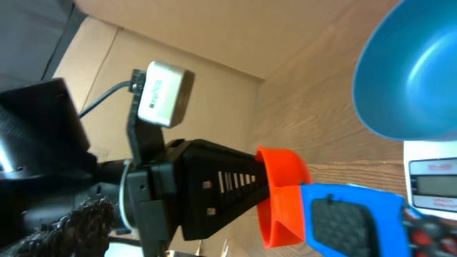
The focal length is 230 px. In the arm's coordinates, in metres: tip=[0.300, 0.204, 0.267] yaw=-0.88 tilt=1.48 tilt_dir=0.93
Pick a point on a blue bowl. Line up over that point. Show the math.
Blue bowl: at (405, 78)
Going straight down, the gripper lands at: (284, 224)
Offset right in the picture ≈ 0.033 m
Offset up in the picture ≈ 0.218 m
Picture right, in the arm's axes = (cos(yaw), sin(yaw)) = (cos(-0.88), sin(-0.88)) = (0.637, -0.771)
Picture up, in the arm's axes = (-sin(yaw), cos(yaw)) = (0.771, 0.637)
Move = offset right × picture right + offset up × picture up = 0.033 × (0.637, -0.771) + 0.218 × (0.771, 0.637) = (0.189, 0.113) m
New position = tip + move = (0.300, 0.204) + (0.189, 0.113) = (0.489, 0.317) m
Distance to move = √(0.189² + 0.113²) = 0.220 m
Lined up to begin with (within 0.02 m)? 0.220 ≥ 0.02, so no
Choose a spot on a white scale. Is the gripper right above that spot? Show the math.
White scale: at (430, 156)
Going straight down, the gripper lands at: (284, 224)
Offset right in the picture ≈ -0.018 m (as if seen from straight overhead; perspective puts the point's pixel right of the landing spot)
Offset up in the picture ≈ 0.135 m
Picture right, in the arm's axes = (cos(yaw), sin(yaw)) = (cos(-0.88), sin(-0.88)) = (0.637, -0.771)
Picture up, in the arm's axes = (-sin(yaw), cos(yaw)) = (0.771, 0.637)
Move = offset right × picture right + offset up × picture up = -0.018 × (0.637, -0.771) + 0.135 × (0.771, 0.637) = (0.093, 0.100) m
New position = tip + move = (0.300, 0.204) + (0.093, 0.100) = (0.393, 0.304) m
Distance to move = √(0.093² + 0.100²) = 0.137 m
Lined up (within 0.02 m)? 0.137 ≥ 0.02, so no
